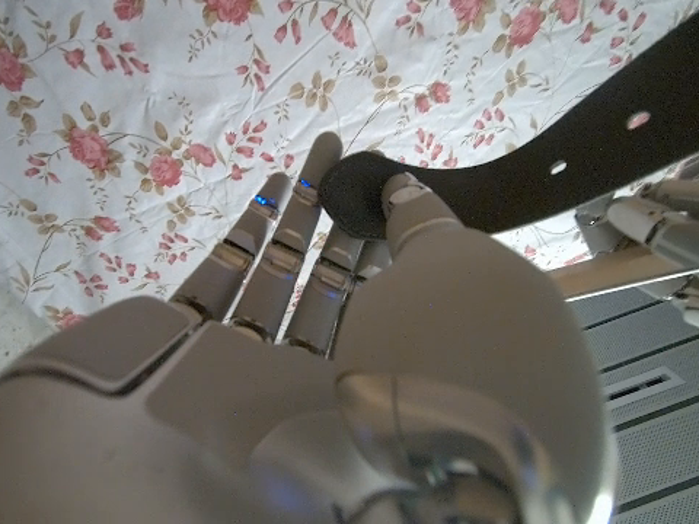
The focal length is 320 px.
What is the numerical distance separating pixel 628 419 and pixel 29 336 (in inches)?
79.07

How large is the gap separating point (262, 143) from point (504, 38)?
0.407 metres

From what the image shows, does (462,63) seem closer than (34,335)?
Yes

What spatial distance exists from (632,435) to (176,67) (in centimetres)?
183.0

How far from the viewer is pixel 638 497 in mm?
1210

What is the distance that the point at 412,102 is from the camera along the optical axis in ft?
1.829

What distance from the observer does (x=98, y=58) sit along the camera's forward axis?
0.408 metres

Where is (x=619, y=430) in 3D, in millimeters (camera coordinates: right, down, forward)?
(1044, 612, 1381)

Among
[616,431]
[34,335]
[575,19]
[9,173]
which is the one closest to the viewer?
[9,173]

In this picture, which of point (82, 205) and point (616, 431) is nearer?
point (82, 205)

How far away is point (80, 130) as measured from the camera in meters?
0.440

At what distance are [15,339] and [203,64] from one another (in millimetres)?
662

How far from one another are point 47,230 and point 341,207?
62.3cm

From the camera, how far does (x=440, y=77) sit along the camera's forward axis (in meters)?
0.549

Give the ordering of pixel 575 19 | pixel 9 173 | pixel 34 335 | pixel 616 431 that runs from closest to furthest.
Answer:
pixel 9 173 → pixel 575 19 → pixel 34 335 → pixel 616 431

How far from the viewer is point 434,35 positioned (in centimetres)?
51.7

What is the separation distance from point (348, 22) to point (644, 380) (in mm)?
1803

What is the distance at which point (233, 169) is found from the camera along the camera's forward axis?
20.91 inches

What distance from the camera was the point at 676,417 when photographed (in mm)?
1396

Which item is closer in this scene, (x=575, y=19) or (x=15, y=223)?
(x=15, y=223)

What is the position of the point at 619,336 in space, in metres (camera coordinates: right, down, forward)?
(1.269, 0.334, 1.694)

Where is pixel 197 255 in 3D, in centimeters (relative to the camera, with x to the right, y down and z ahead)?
(-29.3, -1.1, 59.2)

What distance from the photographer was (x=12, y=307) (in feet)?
1.980
